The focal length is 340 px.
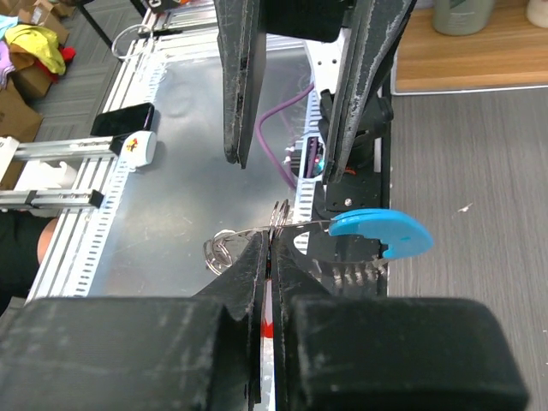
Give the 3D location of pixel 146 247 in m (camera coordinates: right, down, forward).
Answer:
(-0.217, 0.072, 0.564)

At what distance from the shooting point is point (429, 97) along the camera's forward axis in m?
0.55

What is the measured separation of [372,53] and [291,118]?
0.49 m

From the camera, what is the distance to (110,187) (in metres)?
0.64

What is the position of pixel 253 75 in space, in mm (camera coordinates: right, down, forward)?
(-8, -50, 130)

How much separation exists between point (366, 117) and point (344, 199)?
137 millimetres

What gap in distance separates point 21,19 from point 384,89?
259.3 cm

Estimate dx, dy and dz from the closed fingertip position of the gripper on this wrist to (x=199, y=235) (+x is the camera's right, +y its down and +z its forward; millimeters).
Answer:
(-122, 32, 398)

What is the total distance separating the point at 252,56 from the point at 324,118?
31.6 cm

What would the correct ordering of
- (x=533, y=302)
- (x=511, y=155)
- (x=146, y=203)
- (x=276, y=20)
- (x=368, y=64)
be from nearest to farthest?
(x=368, y=64) < (x=276, y=20) < (x=533, y=302) < (x=511, y=155) < (x=146, y=203)

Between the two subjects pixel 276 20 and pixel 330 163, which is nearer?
pixel 330 163

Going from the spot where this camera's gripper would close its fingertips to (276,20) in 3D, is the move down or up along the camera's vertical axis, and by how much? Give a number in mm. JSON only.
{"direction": "up", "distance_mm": 108}

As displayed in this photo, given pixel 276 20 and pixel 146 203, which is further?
pixel 146 203

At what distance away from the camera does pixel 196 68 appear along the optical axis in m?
0.72

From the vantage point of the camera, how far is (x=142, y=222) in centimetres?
58.8

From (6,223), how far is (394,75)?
2.750 ft

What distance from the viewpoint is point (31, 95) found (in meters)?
2.13

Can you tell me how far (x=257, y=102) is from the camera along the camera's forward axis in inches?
5.73

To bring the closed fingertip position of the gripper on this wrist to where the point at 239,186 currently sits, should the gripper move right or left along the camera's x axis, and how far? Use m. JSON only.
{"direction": "left", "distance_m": 0.058}

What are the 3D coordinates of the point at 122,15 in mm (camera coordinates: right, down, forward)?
(-1059, -1308, 2291)

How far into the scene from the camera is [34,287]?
0.59m

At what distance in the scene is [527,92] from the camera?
505mm

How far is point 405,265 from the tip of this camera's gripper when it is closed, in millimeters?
354

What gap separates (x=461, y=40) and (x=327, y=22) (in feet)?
1.74

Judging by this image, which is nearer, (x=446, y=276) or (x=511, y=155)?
(x=446, y=276)

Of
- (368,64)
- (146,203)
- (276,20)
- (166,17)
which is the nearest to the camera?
(368,64)

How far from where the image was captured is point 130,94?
736mm
